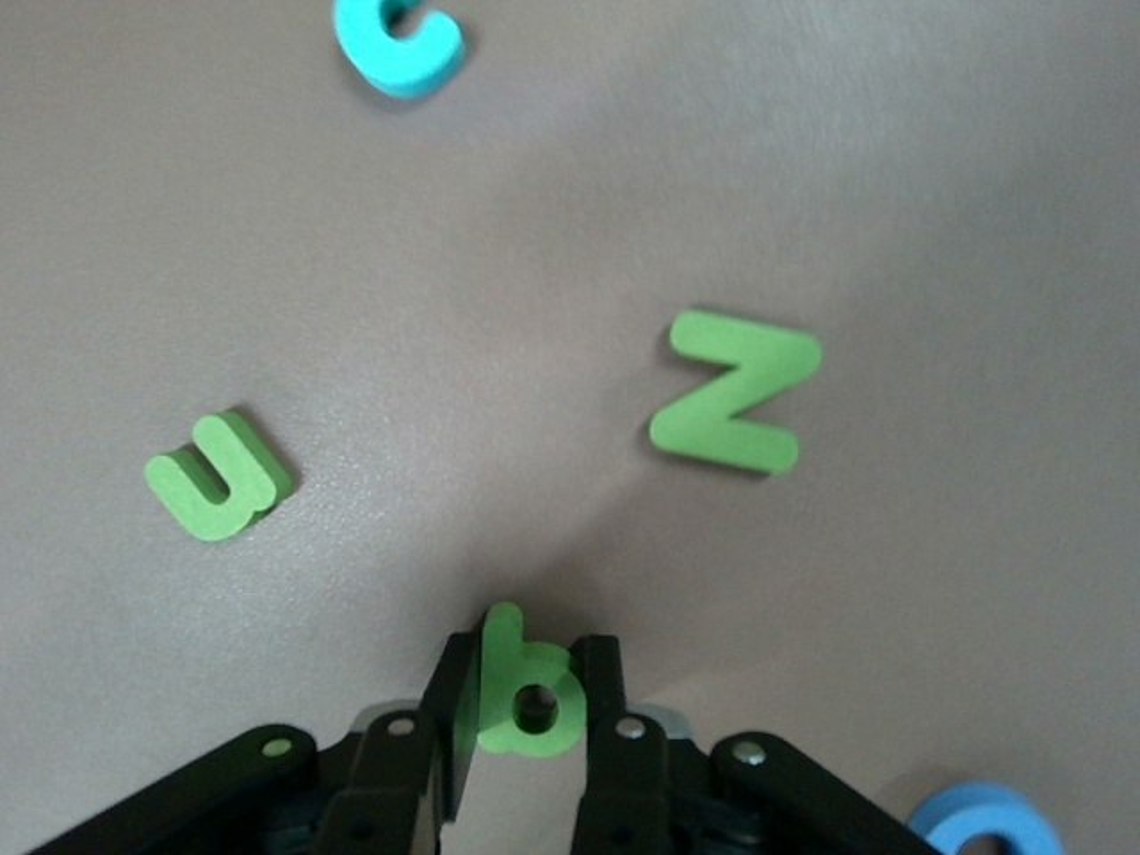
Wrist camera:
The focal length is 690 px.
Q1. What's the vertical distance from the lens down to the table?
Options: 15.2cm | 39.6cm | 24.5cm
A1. 15.2cm

